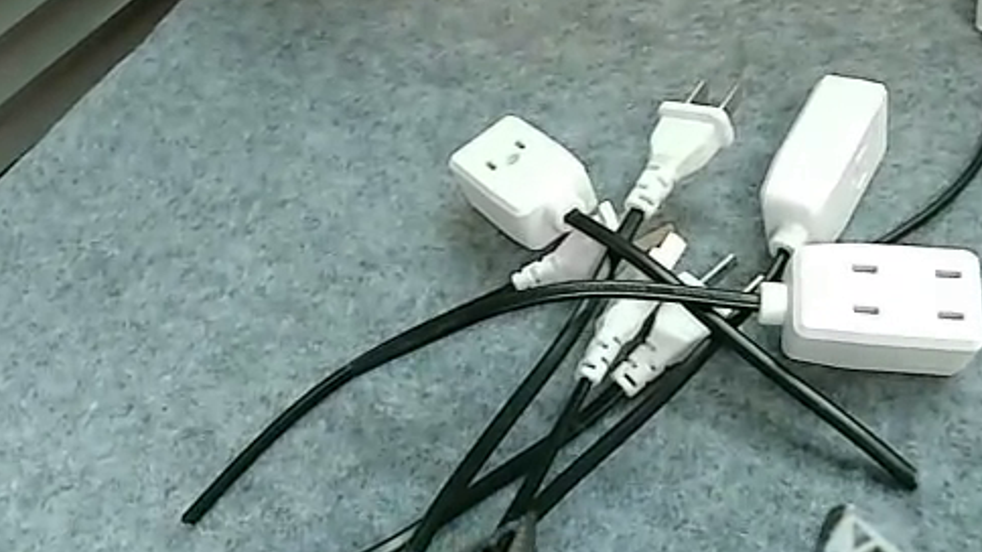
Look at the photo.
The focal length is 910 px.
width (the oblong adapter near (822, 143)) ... 3.0 cm
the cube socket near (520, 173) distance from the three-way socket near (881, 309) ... 12.3 cm
